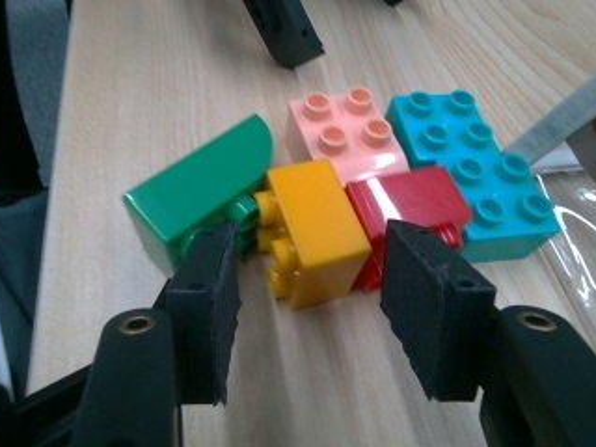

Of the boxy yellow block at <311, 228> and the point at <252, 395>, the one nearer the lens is the boxy yellow block at <311, 228>.
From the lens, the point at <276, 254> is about 9.1 cm away.
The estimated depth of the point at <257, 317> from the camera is 12.3 cm.
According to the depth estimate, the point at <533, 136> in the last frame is 14.7 cm from the camera.
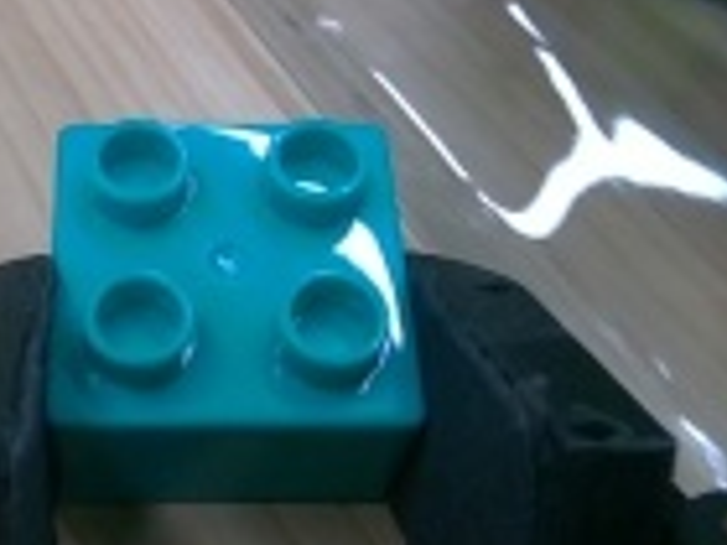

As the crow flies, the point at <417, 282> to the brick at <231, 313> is 1.5 cm.
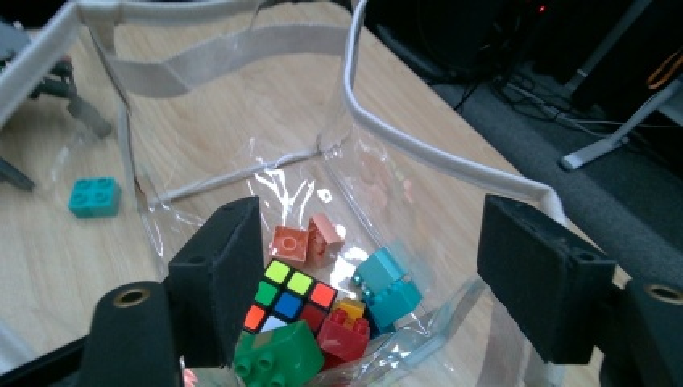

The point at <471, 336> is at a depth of 31.7 cm.
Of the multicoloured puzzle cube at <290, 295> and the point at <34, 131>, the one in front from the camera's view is the multicoloured puzzle cube at <290, 295>.
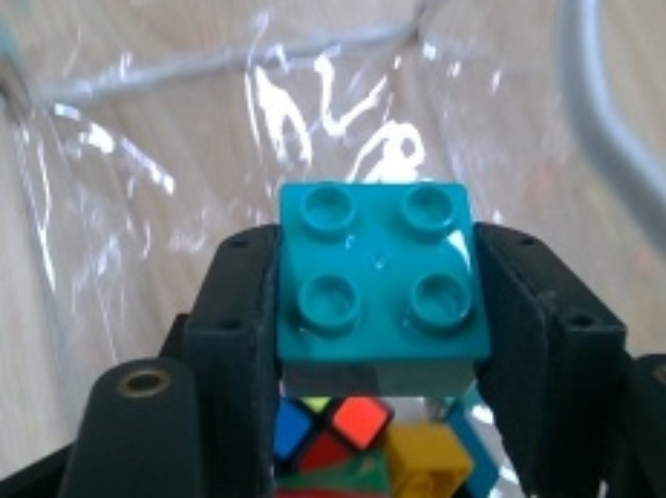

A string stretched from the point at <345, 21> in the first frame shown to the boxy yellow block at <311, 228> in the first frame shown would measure 16.0 cm.
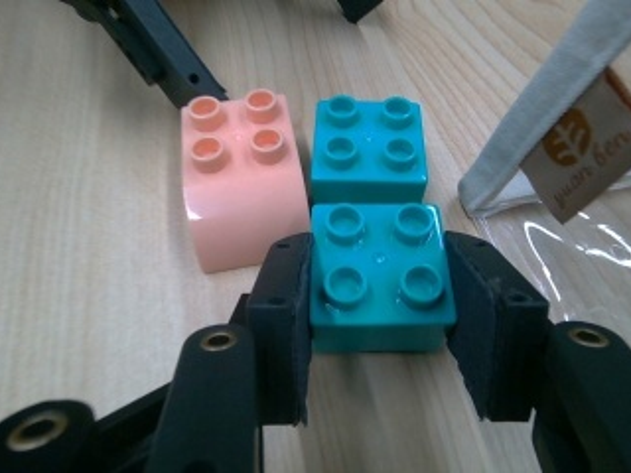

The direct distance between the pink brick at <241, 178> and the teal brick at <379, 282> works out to 4.9 cm.
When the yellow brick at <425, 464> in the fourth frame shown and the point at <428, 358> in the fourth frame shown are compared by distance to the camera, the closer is the point at <428, 358> in the fourth frame shown.
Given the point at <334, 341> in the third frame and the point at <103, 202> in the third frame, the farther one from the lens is the point at <103, 202> in the third frame.
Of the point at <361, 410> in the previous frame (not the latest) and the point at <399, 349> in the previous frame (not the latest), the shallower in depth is the point at <399, 349> in the previous frame (not the latest).
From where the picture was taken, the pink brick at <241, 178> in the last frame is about 11.3 cm away.
